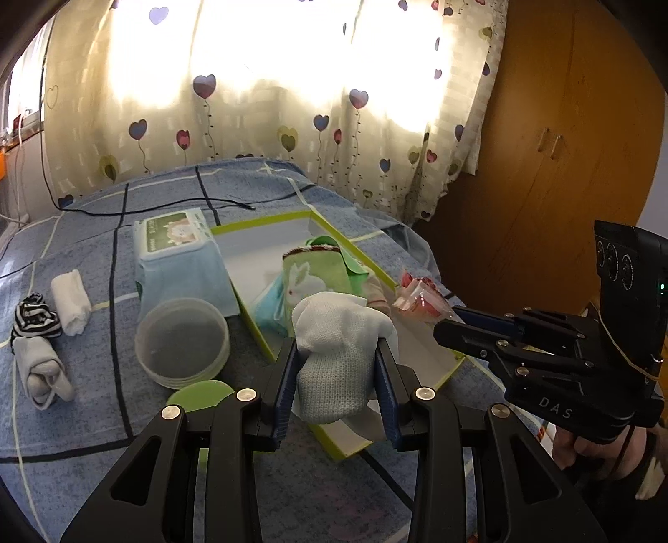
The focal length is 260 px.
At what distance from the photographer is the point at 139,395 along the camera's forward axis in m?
0.152

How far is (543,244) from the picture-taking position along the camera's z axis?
656 mm

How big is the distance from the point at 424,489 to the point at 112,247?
40.6 centimetres

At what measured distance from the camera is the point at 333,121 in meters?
0.607

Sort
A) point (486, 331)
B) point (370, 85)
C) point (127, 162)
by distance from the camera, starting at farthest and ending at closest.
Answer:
point (370, 85) → point (127, 162) → point (486, 331)

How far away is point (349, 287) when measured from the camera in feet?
0.715

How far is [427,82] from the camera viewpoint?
0.622 meters

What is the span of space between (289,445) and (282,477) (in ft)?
0.087

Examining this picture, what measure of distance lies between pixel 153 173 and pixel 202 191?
180 millimetres

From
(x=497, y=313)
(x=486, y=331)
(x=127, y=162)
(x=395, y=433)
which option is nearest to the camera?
(x=395, y=433)

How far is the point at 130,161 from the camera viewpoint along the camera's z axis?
1.280 feet

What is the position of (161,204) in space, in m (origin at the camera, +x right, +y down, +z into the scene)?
(-0.305, -0.137, 0.372)

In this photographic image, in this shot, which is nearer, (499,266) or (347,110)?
(347,110)

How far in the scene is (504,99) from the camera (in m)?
0.591

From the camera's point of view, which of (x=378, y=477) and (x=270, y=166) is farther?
(x=270, y=166)

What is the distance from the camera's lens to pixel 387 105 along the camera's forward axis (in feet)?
2.094

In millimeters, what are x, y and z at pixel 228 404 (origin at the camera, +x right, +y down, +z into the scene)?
(-34, 40, 72)

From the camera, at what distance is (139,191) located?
0.380 meters

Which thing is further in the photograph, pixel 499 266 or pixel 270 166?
pixel 499 266

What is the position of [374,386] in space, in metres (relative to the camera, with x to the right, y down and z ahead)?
(0.018, 0.045, 0.102)

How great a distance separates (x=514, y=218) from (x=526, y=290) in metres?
0.267

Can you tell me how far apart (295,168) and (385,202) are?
41.2 centimetres

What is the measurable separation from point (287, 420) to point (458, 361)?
7.80 inches
